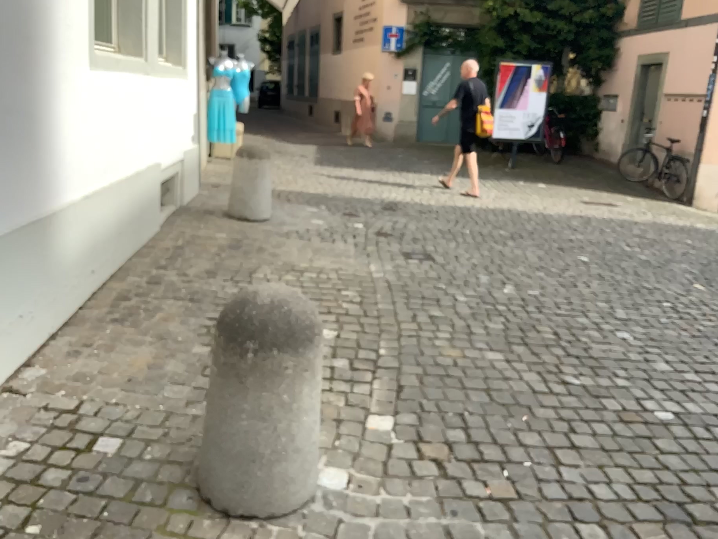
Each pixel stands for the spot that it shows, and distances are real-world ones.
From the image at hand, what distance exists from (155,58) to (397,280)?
2.41 metres

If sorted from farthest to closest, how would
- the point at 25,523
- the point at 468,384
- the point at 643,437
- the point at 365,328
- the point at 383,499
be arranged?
the point at 365,328 → the point at 468,384 → the point at 643,437 → the point at 383,499 → the point at 25,523

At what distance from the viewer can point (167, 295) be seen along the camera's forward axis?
3.71 meters

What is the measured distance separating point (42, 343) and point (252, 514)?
147 centimetres

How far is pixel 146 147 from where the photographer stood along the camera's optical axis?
4.49 m

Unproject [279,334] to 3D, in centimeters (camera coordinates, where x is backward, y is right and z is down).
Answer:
(-186, -23, 19)

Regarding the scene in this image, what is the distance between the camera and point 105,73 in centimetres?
359

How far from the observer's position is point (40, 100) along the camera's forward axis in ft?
9.00

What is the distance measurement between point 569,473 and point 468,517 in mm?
538

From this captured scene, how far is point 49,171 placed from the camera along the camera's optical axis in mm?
2857

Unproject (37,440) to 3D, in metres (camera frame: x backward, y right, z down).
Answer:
(-2.20, -1.11, 0.59)

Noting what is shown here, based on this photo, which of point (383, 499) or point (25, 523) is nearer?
point (25, 523)

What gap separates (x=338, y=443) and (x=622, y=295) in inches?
124

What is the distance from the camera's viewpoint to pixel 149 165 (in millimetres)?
4617

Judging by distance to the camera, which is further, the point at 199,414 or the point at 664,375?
the point at 664,375

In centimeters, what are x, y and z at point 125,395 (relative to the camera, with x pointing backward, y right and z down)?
(-256, -94, 51)

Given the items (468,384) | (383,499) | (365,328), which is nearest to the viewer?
(383,499)

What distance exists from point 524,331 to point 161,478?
2363 mm

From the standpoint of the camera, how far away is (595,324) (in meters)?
4.03

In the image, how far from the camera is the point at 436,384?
2.98 meters

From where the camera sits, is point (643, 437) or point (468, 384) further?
point (468, 384)

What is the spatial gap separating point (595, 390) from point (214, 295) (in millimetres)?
2184

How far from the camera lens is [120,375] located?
2721 mm
